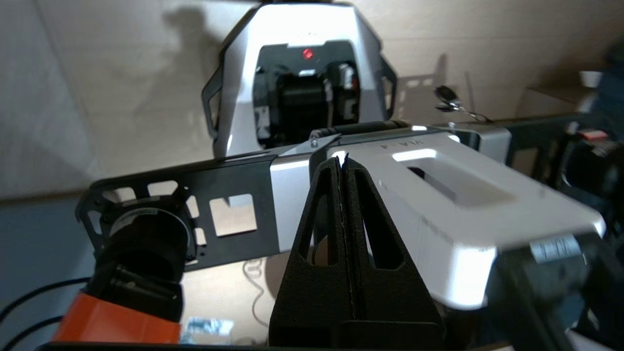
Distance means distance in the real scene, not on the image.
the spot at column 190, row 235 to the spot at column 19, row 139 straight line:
1.01 meters.
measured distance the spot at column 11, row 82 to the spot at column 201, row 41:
0.56 meters.
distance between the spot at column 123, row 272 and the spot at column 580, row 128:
0.69 meters.
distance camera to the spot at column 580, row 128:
0.52 meters.
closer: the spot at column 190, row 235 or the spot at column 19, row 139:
The spot at column 190, row 235.
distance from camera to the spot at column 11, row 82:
0.92 meters.
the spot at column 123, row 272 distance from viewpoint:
0.30 meters.
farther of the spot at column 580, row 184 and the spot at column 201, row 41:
The spot at column 201, row 41.
